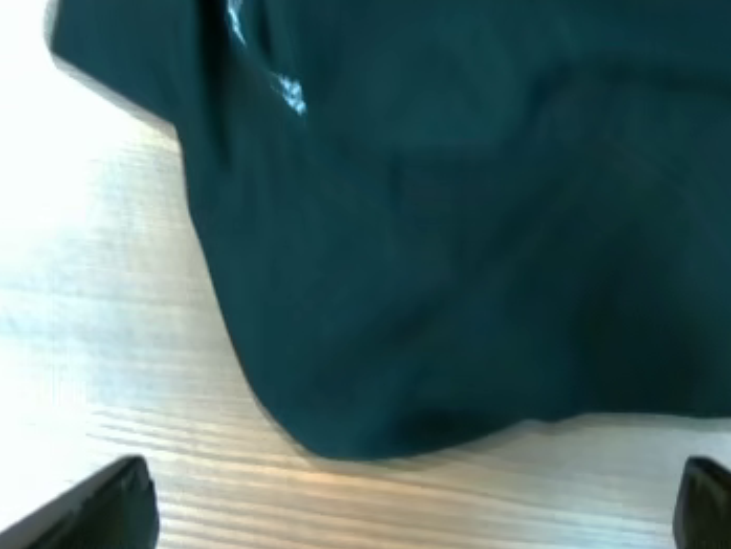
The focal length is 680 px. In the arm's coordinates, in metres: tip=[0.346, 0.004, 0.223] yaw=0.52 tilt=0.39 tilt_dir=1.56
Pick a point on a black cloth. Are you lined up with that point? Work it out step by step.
Black cloth: at (600, 181)
Where the gripper would land: (319, 264)
Offset right in the picture ≈ 0.142 m
Offset up in the picture ≈ 0.039 m
Picture right, in the arm's axes = (cos(yaw), sin(yaw)) = (cos(0.52), sin(0.52)) = (0.868, 0.497)
Picture up, in the arm's axes = (-sin(yaw), cos(yaw)) = (-0.497, 0.868)
Move = offset right × picture right + offset up × picture up = 0.142 × (0.868, 0.497) + 0.039 × (-0.497, 0.868) = (0.104, 0.104) m
Target = tip + move = (0.346, 0.004) + (0.104, 0.104) = (0.450, 0.108) m
Length of the move = √(0.104² + 0.104²) = 0.147 m
Lined up (within 0.02 m)? 0.147 ≥ 0.02, so no
